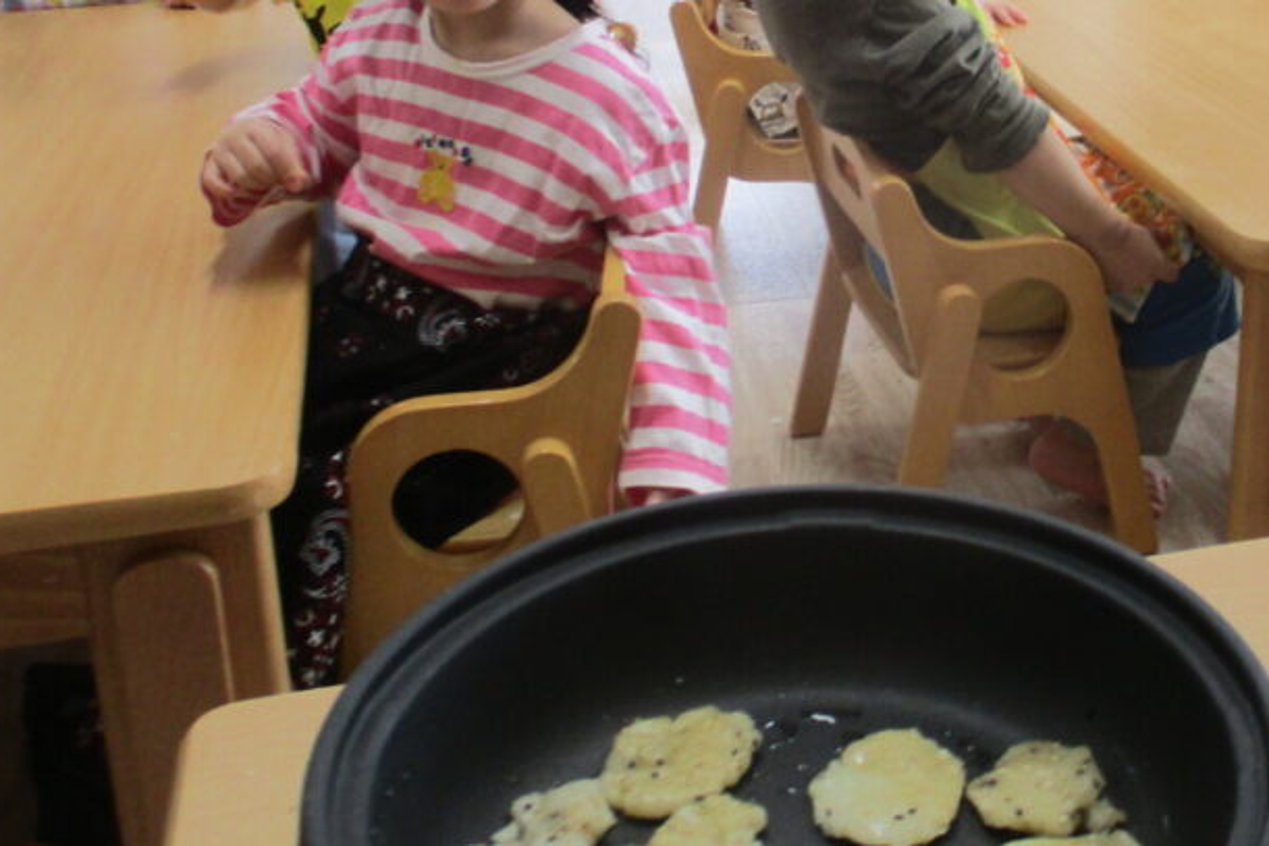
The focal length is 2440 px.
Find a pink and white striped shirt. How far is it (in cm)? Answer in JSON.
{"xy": [528, 198], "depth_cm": 155.2}
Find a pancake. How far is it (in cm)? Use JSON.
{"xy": [887, 790], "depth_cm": 100.2}
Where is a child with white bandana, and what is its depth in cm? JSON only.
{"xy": [923, 34], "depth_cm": 172.0}
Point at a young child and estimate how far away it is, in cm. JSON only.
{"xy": [482, 134], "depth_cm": 156.2}
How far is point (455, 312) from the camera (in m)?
1.566
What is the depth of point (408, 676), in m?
0.960
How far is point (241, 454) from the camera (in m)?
1.265
